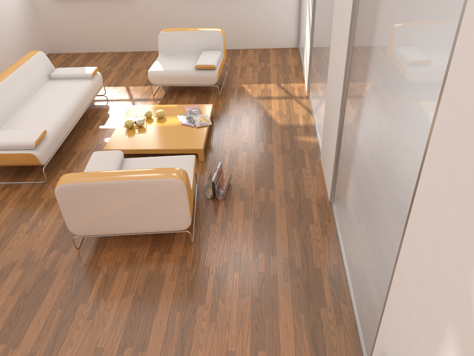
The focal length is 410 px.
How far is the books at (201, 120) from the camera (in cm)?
448.7
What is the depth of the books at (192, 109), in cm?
473.4
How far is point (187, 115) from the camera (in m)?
4.596
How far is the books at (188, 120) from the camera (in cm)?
451.3
